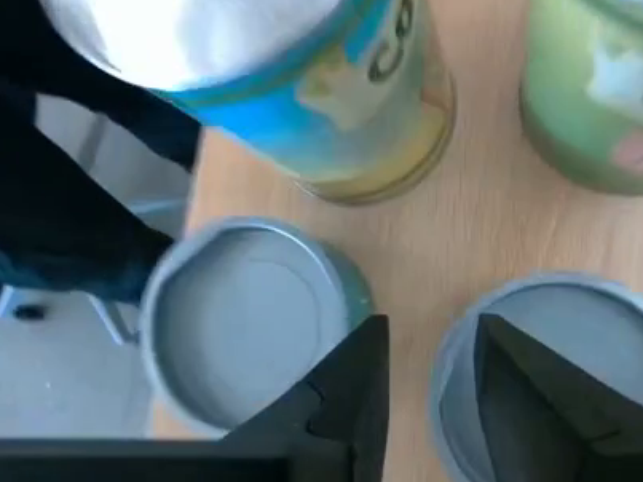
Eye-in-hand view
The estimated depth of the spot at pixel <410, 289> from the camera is 16.1 centimetres.
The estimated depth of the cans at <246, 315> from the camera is 15.3 centimetres.
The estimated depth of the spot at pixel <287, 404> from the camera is 6.7 centimetres.
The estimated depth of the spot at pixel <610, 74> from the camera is 8.3 centimetres.
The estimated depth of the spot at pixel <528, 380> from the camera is 7.3 centimetres.
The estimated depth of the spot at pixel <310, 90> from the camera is 9.2 centimetres.
